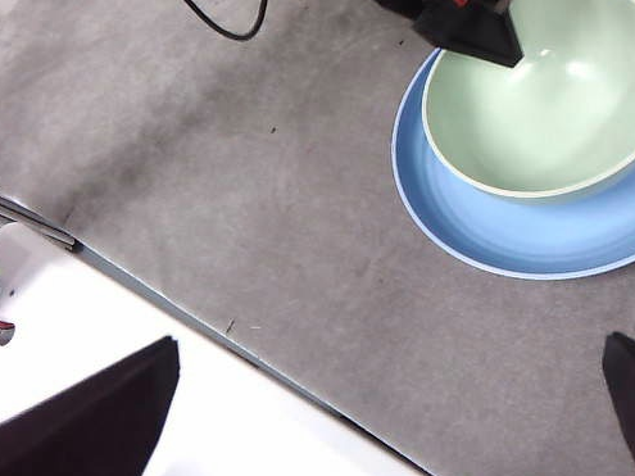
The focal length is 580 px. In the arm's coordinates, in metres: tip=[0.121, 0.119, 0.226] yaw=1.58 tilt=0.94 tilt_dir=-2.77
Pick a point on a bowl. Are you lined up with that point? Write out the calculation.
Bowl: at (554, 87)
Spot straight below the gripper: (570, 454)
Error right in the image ≈ 0.021 m (measured parallel to the ground, though from here the point appears left of the landing spot)
Error up in the image ≈ 0.219 m
Image right, in the arm's axes = (cos(yaw), sin(yaw)) = (cos(1.58), sin(1.58)) = (-0.009, 1.000)
Image up, in the arm's axes = (-sin(yaw), cos(yaw)) = (-1.000, -0.009)
Move = error right * image right + error up * image up = 0.021 * (-0.009, 1.000) + 0.219 * (-1.000, -0.009) = (-0.219, 0.019) m
Target = tip + move = (0.121, 0.119) + (-0.219, 0.019) = (-0.098, 0.138) m
Length of the move = sqrt((-0.219)^2 + 0.019^2) = 0.220 m
Lined up (within 0.02 m)? 0.220 >= 0.02, so no
